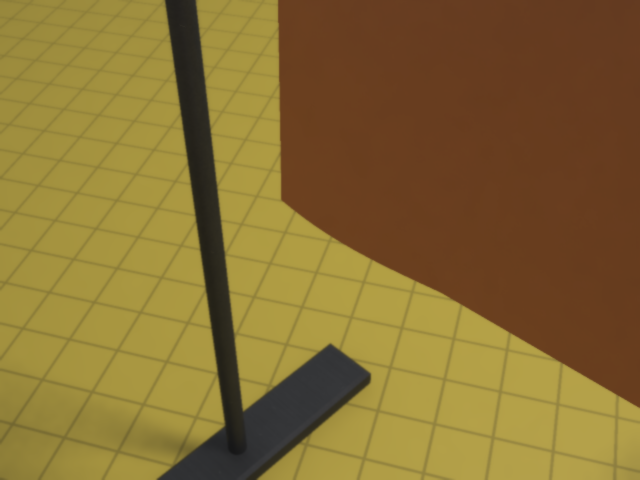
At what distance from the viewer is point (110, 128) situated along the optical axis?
0.626 metres

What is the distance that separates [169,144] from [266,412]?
0.260 metres

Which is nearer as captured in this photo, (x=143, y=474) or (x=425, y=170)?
(x=425, y=170)

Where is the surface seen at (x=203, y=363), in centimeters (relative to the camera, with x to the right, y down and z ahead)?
(-6.4, 6.8, 45.9)

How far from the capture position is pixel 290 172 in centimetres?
22.6

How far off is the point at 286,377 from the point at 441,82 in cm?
28.8

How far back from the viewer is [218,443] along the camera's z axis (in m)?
0.406

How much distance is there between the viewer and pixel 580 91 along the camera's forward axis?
15.4 centimetres

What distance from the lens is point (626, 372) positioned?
0.180 metres

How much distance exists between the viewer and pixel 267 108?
2.114 feet

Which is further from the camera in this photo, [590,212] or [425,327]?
[425,327]

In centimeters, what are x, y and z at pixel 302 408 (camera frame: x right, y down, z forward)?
(-0.9, 8.5, 42.1)

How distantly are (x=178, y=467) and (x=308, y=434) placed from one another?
67 mm

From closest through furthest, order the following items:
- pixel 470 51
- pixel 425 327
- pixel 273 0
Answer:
pixel 470 51 < pixel 425 327 < pixel 273 0

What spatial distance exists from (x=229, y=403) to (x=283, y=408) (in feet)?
0.176

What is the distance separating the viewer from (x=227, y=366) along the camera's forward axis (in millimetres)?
356

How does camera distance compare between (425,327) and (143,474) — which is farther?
(425,327)

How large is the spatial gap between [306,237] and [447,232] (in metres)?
0.340

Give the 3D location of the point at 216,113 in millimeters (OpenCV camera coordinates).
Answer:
(-79, -97, 640)

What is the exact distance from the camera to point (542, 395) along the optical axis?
0.441 m

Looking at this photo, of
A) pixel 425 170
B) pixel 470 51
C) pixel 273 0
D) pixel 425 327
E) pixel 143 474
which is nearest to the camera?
pixel 470 51

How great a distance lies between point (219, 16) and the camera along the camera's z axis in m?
0.755

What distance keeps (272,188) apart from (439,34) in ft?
1.338
